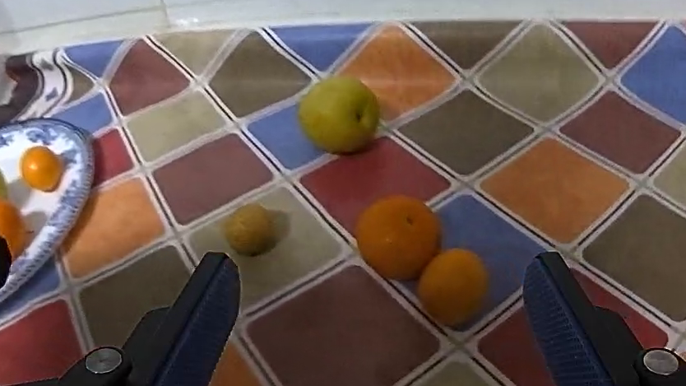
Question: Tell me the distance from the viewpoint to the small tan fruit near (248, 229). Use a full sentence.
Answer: The camera depth at the small tan fruit near (248, 229) is 0.252 m.

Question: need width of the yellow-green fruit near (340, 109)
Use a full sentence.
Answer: The yellow-green fruit near (340, 109) measures 0.049 m across.

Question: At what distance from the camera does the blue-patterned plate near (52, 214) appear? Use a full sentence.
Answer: Measured from the camera, the blue-patterned plate near (52, 214) is 0.283 m away.

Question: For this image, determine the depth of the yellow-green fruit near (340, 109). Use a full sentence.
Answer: The depth of the yellow-green fruit near (340, 109) is 0.301 m.

